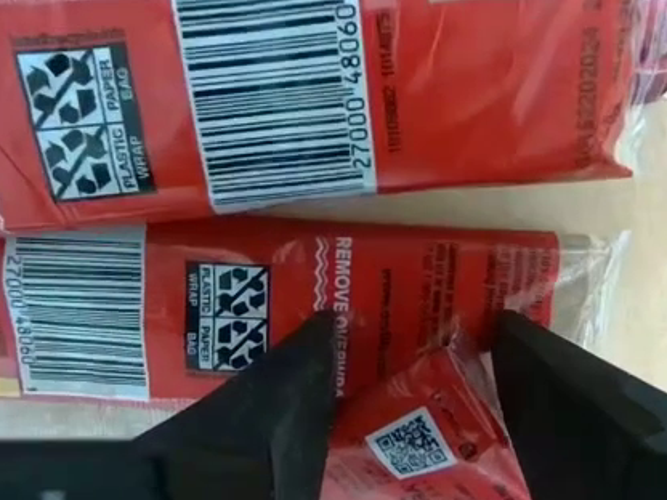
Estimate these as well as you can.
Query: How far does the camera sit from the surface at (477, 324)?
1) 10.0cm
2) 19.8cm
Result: 1
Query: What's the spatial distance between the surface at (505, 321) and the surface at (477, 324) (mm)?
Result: 6mm
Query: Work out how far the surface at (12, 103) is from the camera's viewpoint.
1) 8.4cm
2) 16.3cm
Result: 1
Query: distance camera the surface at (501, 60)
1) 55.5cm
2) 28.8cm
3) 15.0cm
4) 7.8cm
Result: 4
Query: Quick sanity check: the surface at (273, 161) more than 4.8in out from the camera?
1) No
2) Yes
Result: 1
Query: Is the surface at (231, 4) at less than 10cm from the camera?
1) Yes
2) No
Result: 1
